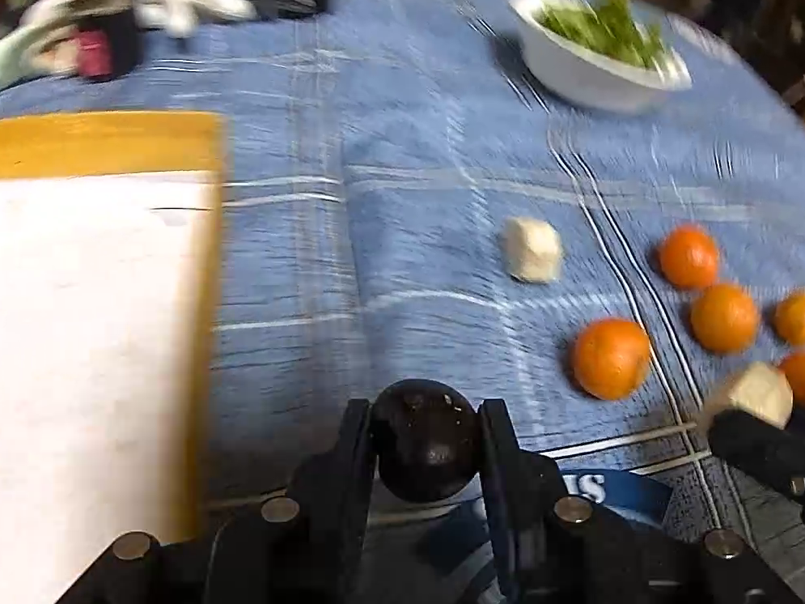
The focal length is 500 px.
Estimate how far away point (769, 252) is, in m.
0.280
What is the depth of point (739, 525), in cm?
15.9
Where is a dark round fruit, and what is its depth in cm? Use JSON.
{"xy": [421, 424], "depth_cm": 10.7}
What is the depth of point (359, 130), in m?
0.266
